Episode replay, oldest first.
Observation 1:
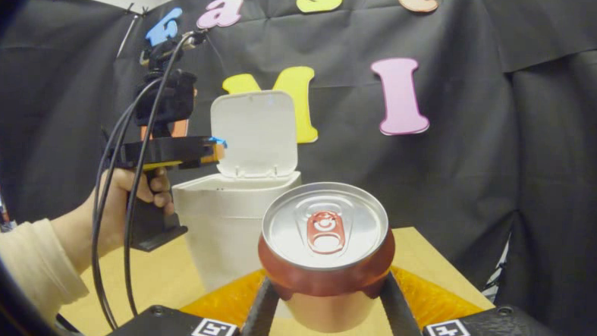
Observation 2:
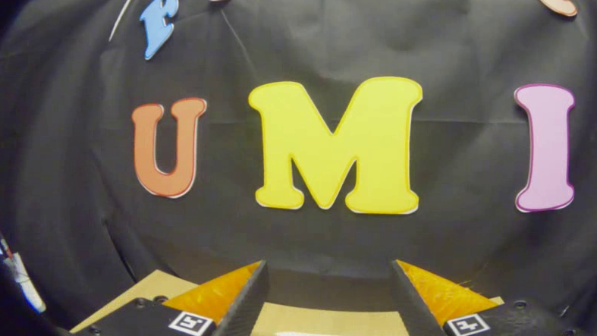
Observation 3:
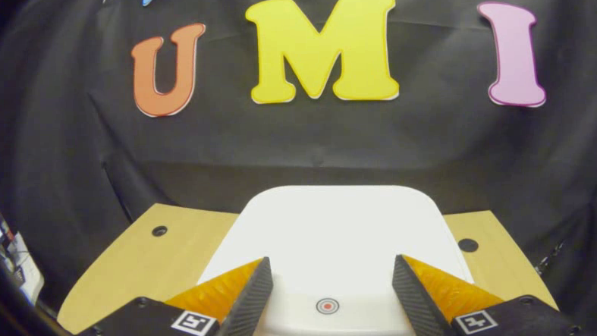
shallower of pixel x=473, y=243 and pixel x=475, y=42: Pixel x=475, y=42.
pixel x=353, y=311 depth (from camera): 12.9 centimetres.
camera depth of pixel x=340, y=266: 17.1 centimetres.
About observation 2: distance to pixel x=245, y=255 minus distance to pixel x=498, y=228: 21.4 centimetres.
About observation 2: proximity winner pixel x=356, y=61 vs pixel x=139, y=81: Pixel x=356, y=61.
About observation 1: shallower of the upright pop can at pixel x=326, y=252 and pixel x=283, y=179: The upright pop can at pixel x=326, y=252.
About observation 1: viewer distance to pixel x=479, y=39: 56.6 centimetres.
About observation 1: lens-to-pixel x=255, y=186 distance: 49.8 centimetres.
